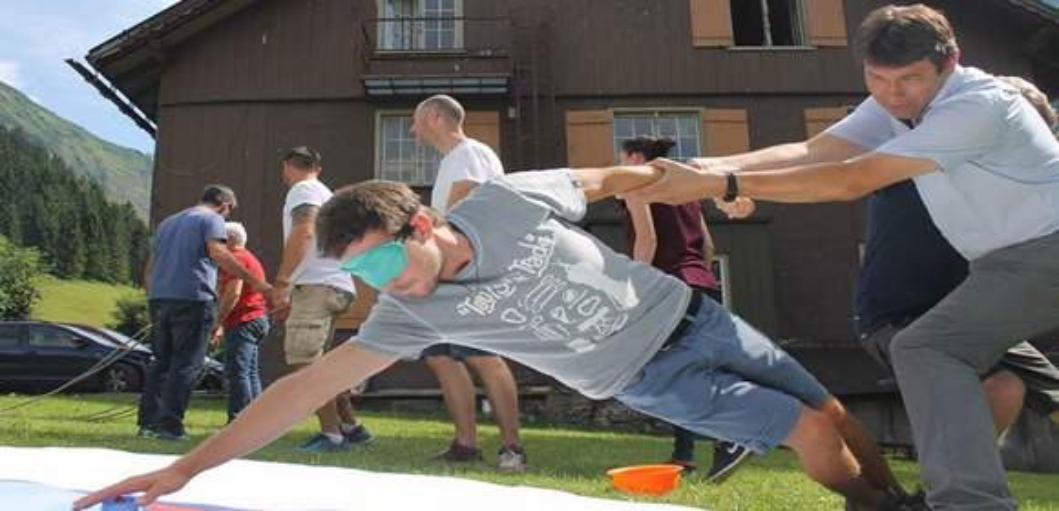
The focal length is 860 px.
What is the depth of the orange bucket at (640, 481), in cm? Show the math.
Edge pixels: (607, 474), (682, 474)
True size ≈ 29.5 cm
Apparent size = 682 − 607 = 75 px
Depth = focal length × true size / apparent size = 860 × 29.5 / 75 = 338.3 cm
